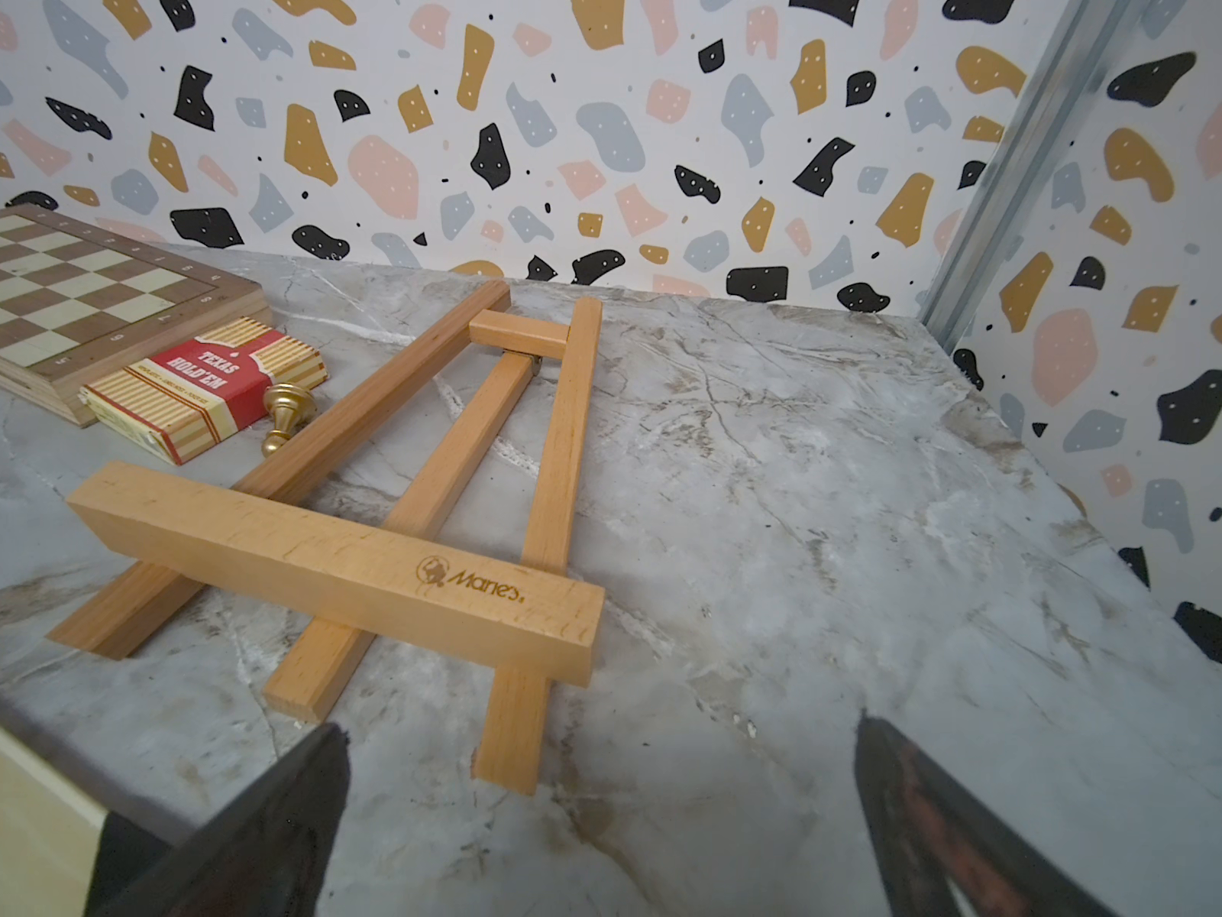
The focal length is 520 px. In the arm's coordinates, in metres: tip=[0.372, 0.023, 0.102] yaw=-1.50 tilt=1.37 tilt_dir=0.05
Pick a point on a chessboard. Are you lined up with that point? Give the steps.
Chessboard: at (38, 294)
Where the gripper would land if it went straight down: (580, 896)
Gap right in the picture: about -0.328 m
Gap up in the picture: about 0.243 m
Picture right, in the arm's axes = (cos(yaw), sin(yaw)) = (cos(-1.50), sin(-1.50)) = (0.071, -0.997)
Picture up, in the arm's axes = (-sin(yaw), cos(yaw)) = (0.997, 0.071)
Move = gap right * picture right + gap up * picture up = -0.328 * (0.071, -0.997) + 0.243 * (0.997, 0.071) = (0.219, 0.344) m
Goal = tip + move = (0.372, 0.023) + (0.219, 0.344) = (0.591, 0.367) m
Length of the move = sqrt(0.219^2 + 0.344^2) = 0.408 m
Lined up (within 0.02 m)? 0.408 >= 0.02, so no
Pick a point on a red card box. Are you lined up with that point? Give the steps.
Red card box: at (206, 384)
Where the gripper would land if it went straight down: (580, 896)
Gap right in the picture: about -0.207 m
Gap up in the picture: about 0.190 m
Picture right, in the arm's axes = (cos(yaw), sin(yaw)) = (cos(-1.50), sin(-1.50)) = (0.071, -0.997)
Picture up, in the arm's axes = (-sin(yaw), cos(yaw)) = (0.997, 0.071)
Move = gap right * picture right + gap up * picture up = -0.207 * (0.071, -0.997) + 0.190 * (0.997, 0.071) = (0.175, 0.220) m
Goal = tip + move = (0.372, 0.023) + (0.175, 0.220) = (0.547, 0.243) m
Length of the move = sqrt(0.175^2 + 0.220^2) = 0.281 m
Lined up (within 0.02 m)? 0.281 >= 0.02, so no
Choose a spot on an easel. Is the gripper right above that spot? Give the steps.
Easel: at (325, 555)
Where the gripper would land if it went straight down: (580, 896)
Gap right in the picture: about -0.089 m
Gap up in the picture: about 0.070 m
Picture right, in the arm's axes = (cos(yaw), sin(yaw)) = (cos(-1.50), sin(-1.50)) = (0.071, -0.997)
Picture up, in the arm's axes = (-sin(yaw), cos(yaw)) = (0.997, 0.071)
Move = gap right * picture right + gap up * picture up = -0.089 * (0.071, -0.997) + 0.070 * (0.997, 0.071) = (0.063, 0.094) m
Goal = tip + move = (0.372, 0.023) + (0.063, 0.094) = (0.435, 0.117) m
Length of the move = sqrt(0.063^2 + 0.094^2) = 0.113 m
Lined up (within 0.02 m)? 0.113 >= 0.02, so no
